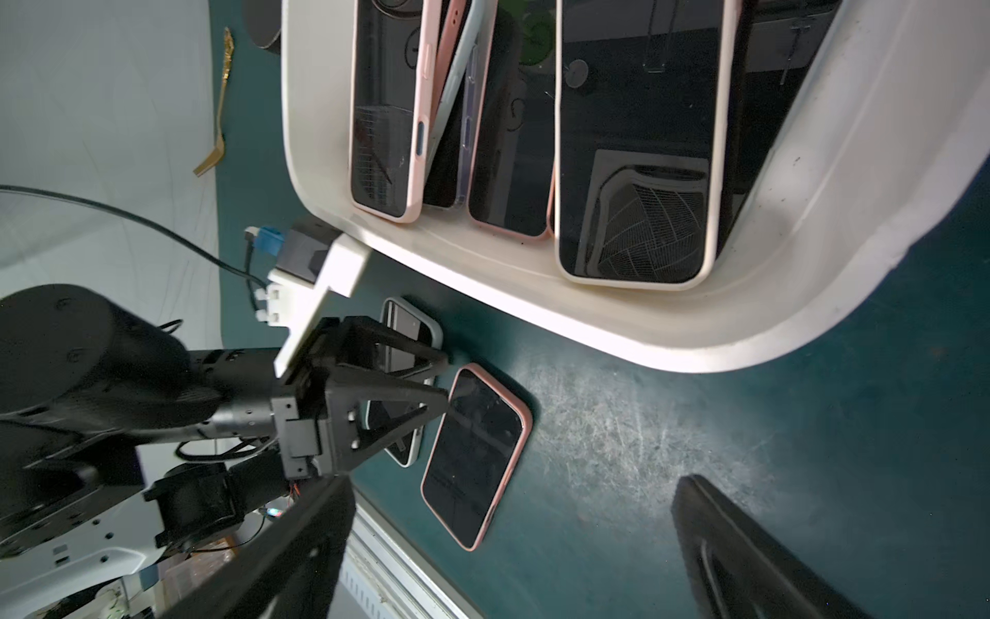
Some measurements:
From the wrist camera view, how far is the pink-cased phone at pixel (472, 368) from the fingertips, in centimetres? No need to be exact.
19 centimetres.
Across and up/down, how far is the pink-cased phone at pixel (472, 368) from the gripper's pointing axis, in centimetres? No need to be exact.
3 centimetres left, 8 centimetres down.
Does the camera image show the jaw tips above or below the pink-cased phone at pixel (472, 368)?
Below.
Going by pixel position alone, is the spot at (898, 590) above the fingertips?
No.
